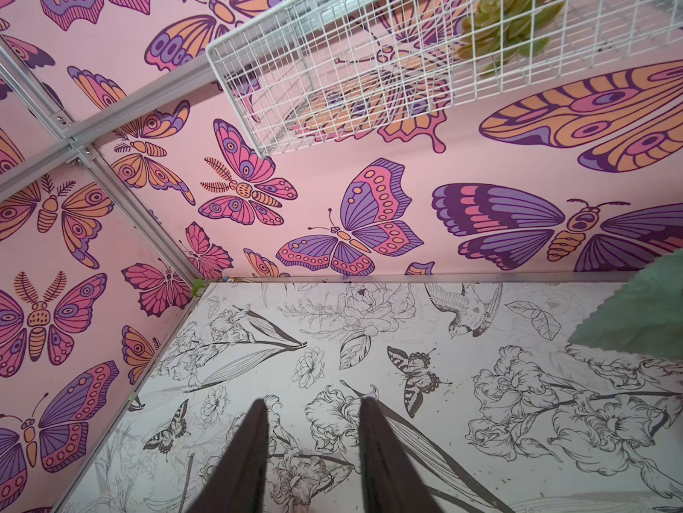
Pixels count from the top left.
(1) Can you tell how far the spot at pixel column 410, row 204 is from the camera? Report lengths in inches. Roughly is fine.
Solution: The range from the camera to the spot at pixel column 410, row 204 is 18 inches.
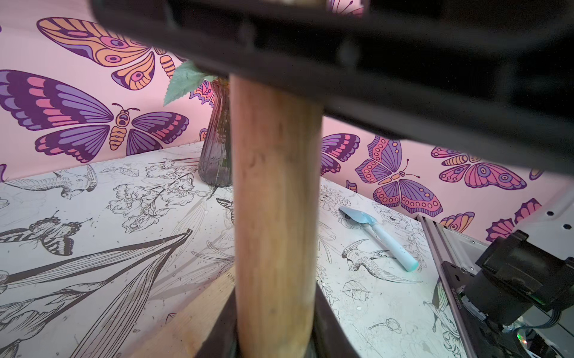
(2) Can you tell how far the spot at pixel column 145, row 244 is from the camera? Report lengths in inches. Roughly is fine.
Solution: The range from the camera to the spot at pixel column 145, row 244 is 12 inches.
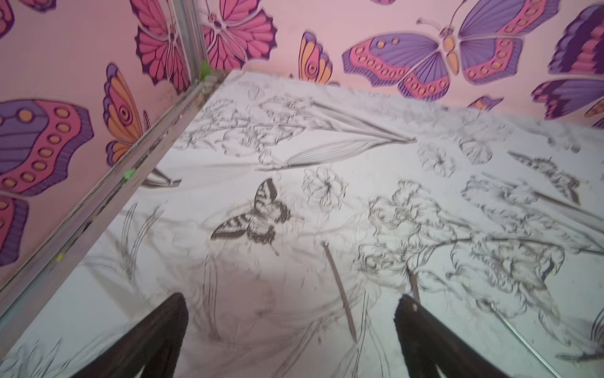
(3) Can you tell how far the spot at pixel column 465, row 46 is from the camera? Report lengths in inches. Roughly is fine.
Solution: The range from the camera to the spot at pixel column 465, row 46 is 15 inches.
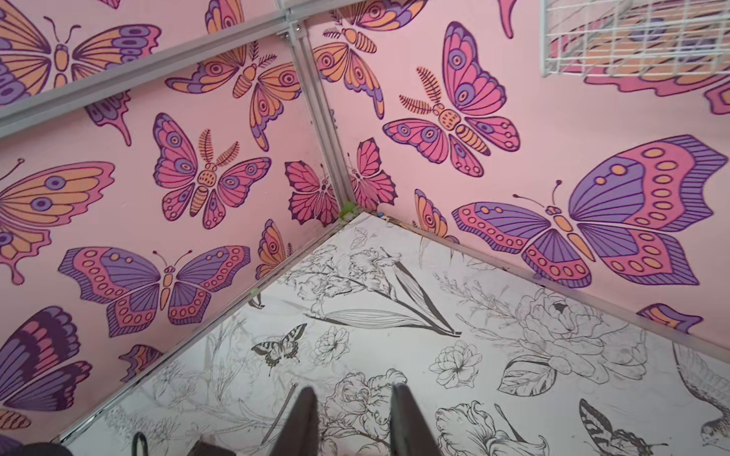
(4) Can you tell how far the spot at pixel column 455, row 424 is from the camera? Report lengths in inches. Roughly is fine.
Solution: The range from the camera to the spot at pixel column 455, row 424 is 15 inches.
